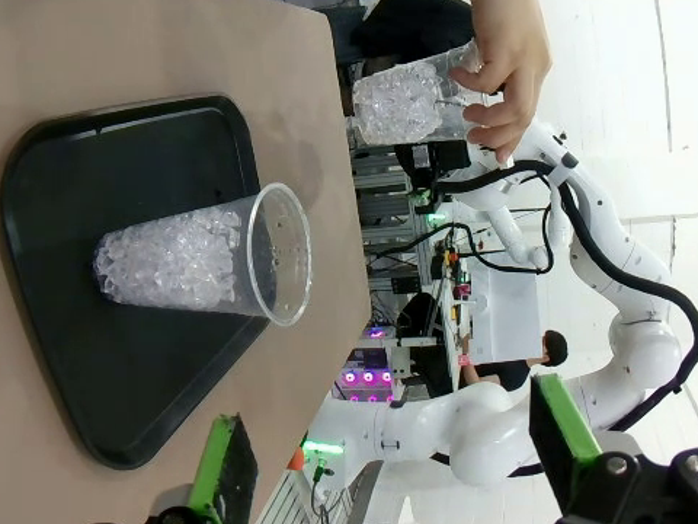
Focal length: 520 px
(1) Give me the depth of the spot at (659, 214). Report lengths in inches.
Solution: The camera is 143.2 in from the spot at (659, 214).
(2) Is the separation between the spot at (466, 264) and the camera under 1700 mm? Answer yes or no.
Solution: No.
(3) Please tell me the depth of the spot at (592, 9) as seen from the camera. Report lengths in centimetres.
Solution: Estimated at 331.8 cm.
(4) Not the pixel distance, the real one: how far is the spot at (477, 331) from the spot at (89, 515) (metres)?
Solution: It's about 2.456 m.
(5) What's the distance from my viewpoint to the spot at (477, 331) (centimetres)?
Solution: About 262.8 cm.
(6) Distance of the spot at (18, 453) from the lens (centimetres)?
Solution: 28.3 cm.
